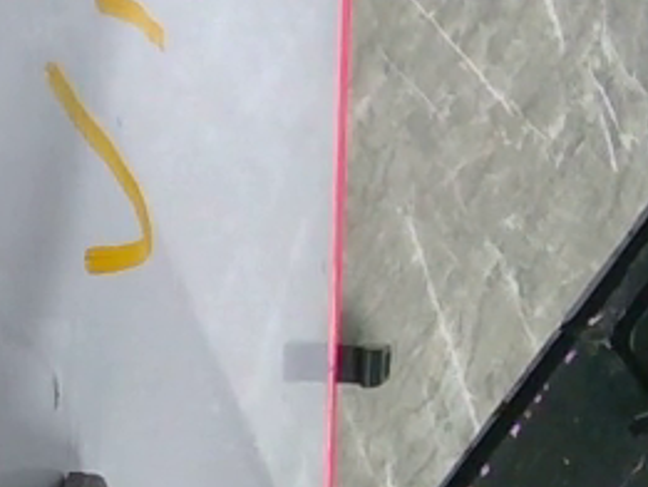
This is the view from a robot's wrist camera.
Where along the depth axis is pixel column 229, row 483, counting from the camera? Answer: Approx. 23.2 centimetres
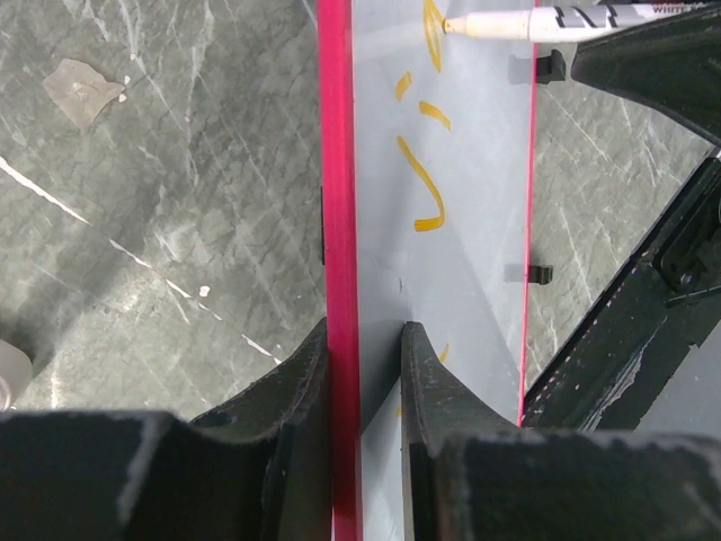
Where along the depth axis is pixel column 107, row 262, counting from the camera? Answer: Approx. 29.6 centimetres
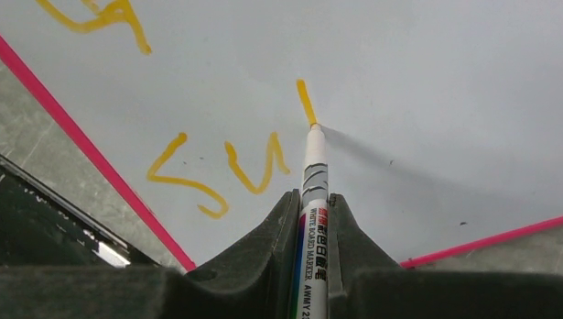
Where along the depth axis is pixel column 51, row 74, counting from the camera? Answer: Approx. 16.8 centimetres
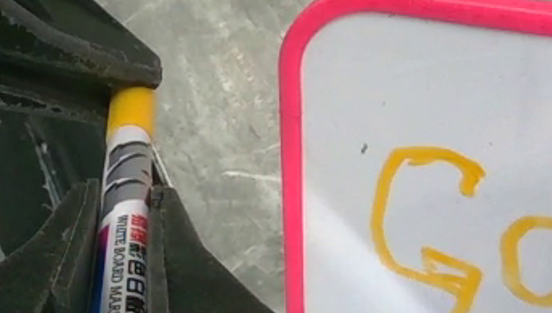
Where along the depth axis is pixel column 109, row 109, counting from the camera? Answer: Approx. 16.3 centimetres
